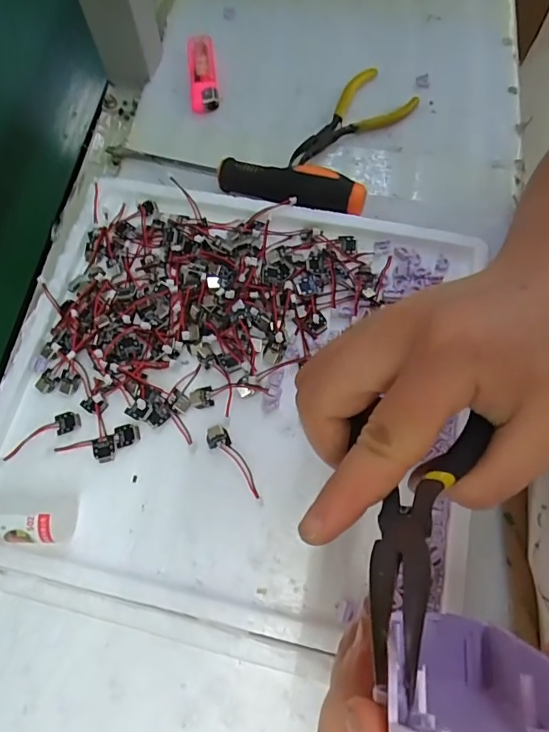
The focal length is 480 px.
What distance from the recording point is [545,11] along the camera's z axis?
69.50 inches

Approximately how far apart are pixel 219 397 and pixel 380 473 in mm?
144

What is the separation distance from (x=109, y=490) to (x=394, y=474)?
0.578ft

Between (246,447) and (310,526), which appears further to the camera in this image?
(246,447)

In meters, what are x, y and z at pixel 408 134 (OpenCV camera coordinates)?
(0.104, -0.179, 0.373)

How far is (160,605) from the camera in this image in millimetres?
240

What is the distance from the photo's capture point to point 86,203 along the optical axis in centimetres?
33.0

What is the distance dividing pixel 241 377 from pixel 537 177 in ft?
0.698

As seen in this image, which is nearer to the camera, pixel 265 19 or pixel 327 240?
pixel 327 240

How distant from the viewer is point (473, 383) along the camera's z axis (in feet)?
0.501

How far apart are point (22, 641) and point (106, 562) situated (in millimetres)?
53

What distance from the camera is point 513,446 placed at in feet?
0.528

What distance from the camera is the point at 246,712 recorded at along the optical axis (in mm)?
230

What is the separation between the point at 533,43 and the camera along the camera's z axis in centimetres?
176.8

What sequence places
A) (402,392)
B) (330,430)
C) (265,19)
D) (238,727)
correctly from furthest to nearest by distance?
(265,19), (238,727), (330,430), (402,392)

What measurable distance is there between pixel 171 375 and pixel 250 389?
0.050m

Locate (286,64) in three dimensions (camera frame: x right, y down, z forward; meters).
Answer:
(0.012, -0.302, 0.482)

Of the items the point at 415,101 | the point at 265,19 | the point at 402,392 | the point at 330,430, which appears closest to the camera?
the point at 402,392

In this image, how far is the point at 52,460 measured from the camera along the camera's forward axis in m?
0.273

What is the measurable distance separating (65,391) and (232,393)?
10.1cm

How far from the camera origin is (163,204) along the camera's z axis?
334 millimetres

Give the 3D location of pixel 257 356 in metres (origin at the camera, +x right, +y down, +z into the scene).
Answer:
(-0.010, -0.006, 0.290)
